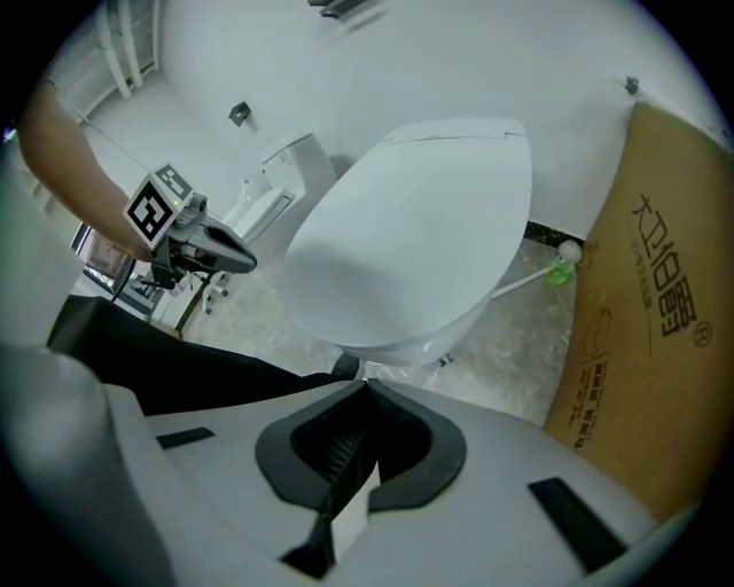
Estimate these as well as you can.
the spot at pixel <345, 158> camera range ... 0.845 m
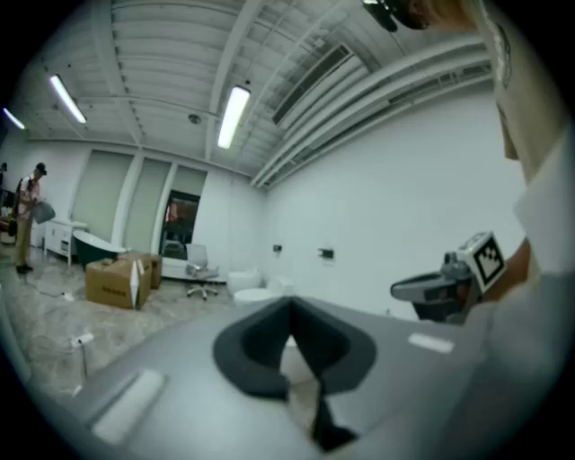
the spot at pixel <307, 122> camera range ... 1.352 m
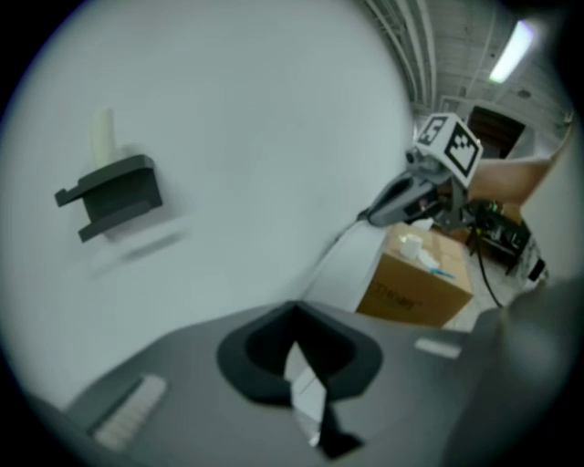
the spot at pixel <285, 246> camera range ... 0.530 m
